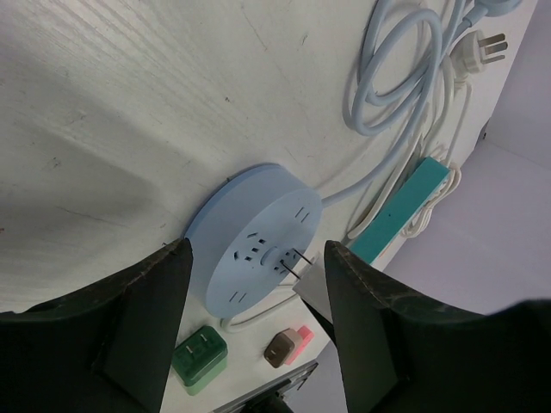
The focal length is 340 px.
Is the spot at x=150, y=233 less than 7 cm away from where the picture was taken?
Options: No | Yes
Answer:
No
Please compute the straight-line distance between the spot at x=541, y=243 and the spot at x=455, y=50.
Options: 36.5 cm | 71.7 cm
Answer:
71.7 cm
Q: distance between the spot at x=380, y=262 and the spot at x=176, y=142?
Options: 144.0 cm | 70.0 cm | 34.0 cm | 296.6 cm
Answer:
70.0 cm
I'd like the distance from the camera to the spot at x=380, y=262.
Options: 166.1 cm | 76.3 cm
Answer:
76.3 cm
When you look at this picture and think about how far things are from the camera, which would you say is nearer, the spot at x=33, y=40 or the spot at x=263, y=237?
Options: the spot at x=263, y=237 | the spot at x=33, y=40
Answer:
the spot at x=33, y=40
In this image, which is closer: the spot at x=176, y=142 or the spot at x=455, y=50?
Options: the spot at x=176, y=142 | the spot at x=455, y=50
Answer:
the spot at x=176, y=142
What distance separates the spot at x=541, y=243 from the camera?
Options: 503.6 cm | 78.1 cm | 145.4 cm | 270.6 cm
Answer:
78.1 cm
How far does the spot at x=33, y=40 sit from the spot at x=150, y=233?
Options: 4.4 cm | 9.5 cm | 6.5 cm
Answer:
9.5 cm
